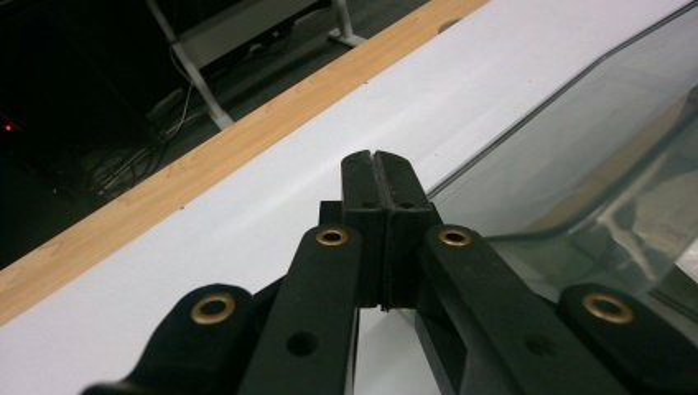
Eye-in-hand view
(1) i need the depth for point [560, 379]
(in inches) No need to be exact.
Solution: 2 inches.
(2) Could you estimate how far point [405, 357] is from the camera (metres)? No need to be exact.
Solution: 0.18 metres.
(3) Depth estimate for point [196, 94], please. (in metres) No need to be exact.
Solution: 1.76 metres.
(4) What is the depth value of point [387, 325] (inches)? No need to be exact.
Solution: 8 inches.
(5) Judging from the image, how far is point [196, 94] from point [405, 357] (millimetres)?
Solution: 1857 millimetres.
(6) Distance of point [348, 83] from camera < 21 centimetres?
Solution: No.
